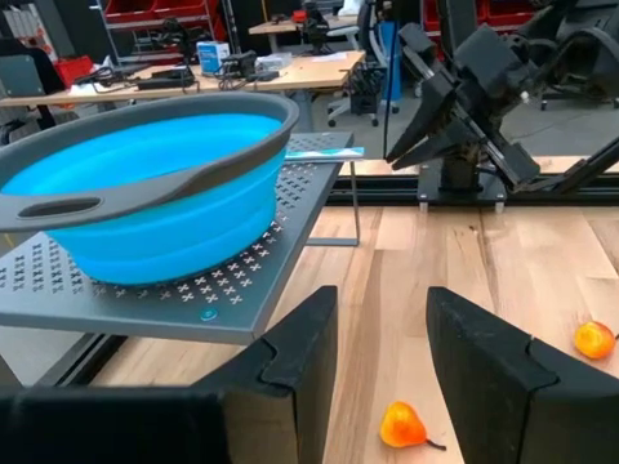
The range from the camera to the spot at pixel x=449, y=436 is 31.2 cm.
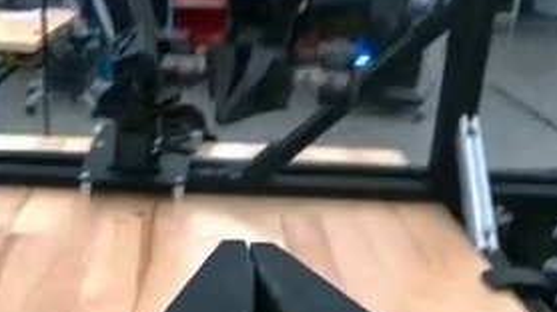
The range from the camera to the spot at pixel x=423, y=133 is 389.6 cm.
